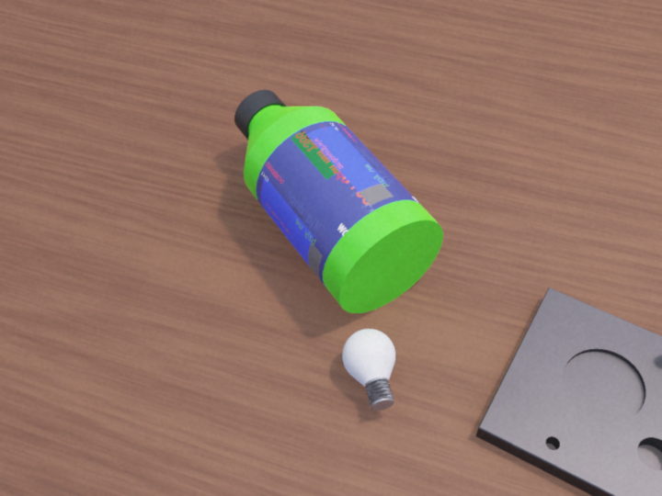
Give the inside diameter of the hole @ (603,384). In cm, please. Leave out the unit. 3.9
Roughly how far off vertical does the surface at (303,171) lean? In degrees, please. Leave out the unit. 63
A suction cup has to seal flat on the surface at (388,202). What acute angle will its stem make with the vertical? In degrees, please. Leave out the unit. 14
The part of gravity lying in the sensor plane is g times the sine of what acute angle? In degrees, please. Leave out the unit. 36
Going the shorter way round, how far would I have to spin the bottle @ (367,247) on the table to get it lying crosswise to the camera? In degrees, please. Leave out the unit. 57
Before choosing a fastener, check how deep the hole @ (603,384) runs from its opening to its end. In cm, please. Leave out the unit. 0.3
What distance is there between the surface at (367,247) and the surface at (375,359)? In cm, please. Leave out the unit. 5.4
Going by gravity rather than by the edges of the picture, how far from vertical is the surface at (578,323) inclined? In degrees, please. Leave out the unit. 90
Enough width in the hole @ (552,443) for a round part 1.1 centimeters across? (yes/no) no
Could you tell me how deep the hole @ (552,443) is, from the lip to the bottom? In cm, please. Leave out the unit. 0.9
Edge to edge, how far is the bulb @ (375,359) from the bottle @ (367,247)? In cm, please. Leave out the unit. 1.3
